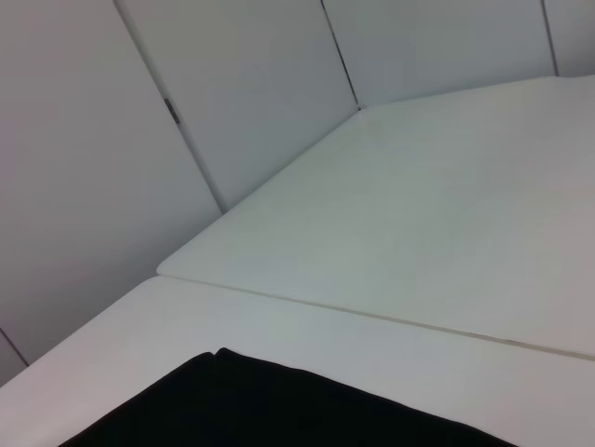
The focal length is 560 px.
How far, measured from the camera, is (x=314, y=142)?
3.660ft

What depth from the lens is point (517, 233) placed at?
1.871 ft

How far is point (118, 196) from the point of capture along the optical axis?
0.896m

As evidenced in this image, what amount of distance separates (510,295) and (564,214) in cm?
13.2

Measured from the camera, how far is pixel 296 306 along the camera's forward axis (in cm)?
61.3

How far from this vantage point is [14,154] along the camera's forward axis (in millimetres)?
817

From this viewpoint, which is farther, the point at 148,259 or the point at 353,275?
the point at 148,259

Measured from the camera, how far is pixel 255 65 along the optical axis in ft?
3.270

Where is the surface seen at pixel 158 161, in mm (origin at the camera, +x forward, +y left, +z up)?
(915, 234, 104)

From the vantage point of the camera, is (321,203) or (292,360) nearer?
(292,360)

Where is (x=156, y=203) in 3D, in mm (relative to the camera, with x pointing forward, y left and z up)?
(927, 240, 37)

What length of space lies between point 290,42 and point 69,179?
464mm

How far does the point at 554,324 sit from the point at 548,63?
606mm

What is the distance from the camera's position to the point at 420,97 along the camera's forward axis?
1095mm

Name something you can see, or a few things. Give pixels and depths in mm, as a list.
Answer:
- pale panelled wall [261, 103]: 1016 mm

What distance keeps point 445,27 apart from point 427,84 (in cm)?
11.7

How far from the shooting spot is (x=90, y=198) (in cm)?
87.9

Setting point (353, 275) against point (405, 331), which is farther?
point (353, 275)
